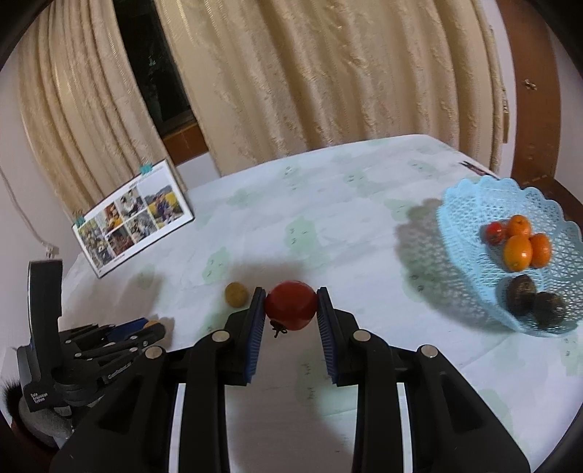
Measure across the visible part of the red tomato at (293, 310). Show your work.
Real span ≈ 2.7 cm
Edges: (281, 282), (302, 329)
Span in pixels = √((302 − 281)² + (329 − 282)²) = 51 px
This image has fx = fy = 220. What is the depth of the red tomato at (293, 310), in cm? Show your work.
Depth = focal length × real span ÷ span in pixels = 220 × 2.7 ÷ 51 = 11.6 cm
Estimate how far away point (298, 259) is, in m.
0.26
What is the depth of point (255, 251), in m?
0.30
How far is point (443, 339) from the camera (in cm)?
14.0
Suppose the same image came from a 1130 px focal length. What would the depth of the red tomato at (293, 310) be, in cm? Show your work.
Depth = focal length × real span ÷ span in pixels = 1130 × 2.7 ÷ 51 = 59.8 cm
